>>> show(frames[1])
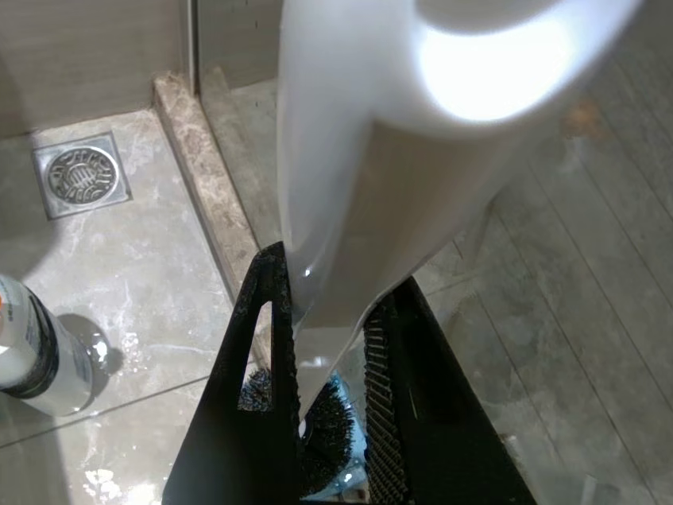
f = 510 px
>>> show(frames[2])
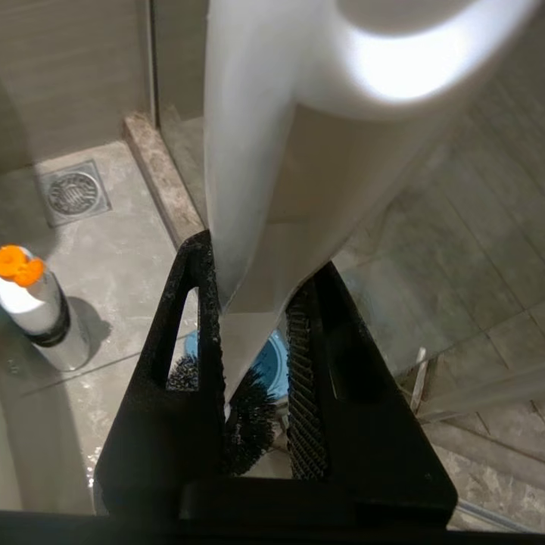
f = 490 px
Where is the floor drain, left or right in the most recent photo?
left
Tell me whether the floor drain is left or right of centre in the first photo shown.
left
